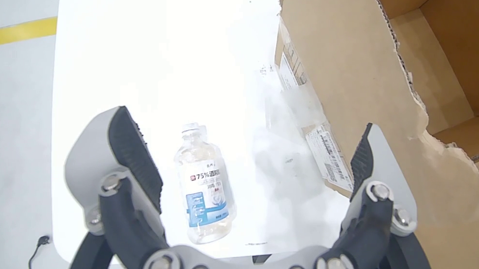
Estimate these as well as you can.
(1) What size is the bottle at <200, 176> along its longest edge? Reply in plain English.
Solution: About 0.177 meters.
(2) At what distance from the camera does the bottle at <200, 176> appear? Reply in plain English.
Solution: Maybe 0.338 meters.
(3) Does the bottle at <200, 176> fit in 0.044 meters of space side to side? Reply YES or NO.
Solution: NO
(4) Find the depth of the cardboard box at <468, 60>. Reply in plain English.
Solution: About 0.372 meters from the camera.
